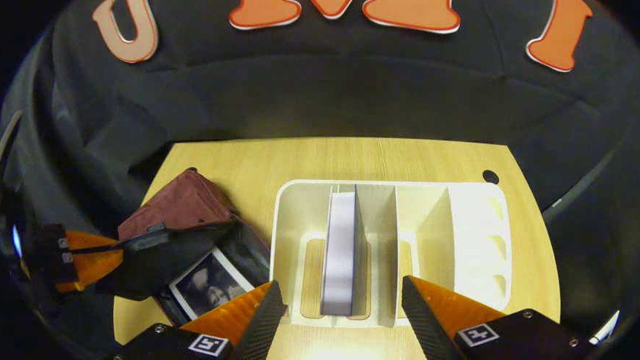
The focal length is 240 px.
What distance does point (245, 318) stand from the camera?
93 mm

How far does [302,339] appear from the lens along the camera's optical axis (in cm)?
31.8

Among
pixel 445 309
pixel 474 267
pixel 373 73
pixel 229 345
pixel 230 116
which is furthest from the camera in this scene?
pixel 230 116

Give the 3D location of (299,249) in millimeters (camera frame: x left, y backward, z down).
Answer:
(41, -431, 151)

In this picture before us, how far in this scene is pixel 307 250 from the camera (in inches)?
16.95

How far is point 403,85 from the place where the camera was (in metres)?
0.416

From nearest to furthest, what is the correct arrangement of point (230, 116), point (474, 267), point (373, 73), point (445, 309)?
point (445, 309) → point (474, 267) → point (373, 73) → point (230, 116)

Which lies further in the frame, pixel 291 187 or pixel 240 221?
pixel 240 221

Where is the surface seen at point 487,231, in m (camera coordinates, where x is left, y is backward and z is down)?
(-0.257, -0.286, 0.089)

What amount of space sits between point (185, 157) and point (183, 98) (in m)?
0.239

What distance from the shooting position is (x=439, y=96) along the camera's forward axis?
429 mm

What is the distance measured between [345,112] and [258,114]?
0.665 feet

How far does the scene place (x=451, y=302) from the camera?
0.301ft

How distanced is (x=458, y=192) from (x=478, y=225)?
70 millimetres

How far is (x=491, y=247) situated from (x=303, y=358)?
37.8cm

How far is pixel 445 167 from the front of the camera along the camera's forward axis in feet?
1.762

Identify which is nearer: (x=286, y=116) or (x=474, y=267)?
(x=474, y=267)

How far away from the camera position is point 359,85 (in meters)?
0.429

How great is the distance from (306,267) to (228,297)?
16.1 centimetres

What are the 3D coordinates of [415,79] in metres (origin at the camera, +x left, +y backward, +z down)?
(-0.184, -0.394, -0.227)

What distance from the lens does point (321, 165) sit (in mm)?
565

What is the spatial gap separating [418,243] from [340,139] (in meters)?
0.355

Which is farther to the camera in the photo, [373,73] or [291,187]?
[373,73]
